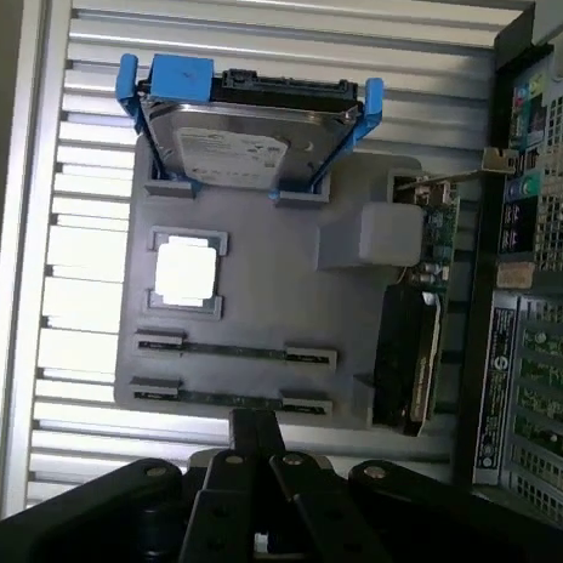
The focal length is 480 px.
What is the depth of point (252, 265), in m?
0.36
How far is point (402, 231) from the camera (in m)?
0.22
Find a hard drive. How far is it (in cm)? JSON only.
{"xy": [237, 129], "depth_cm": 23.3}
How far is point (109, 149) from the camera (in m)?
0.37
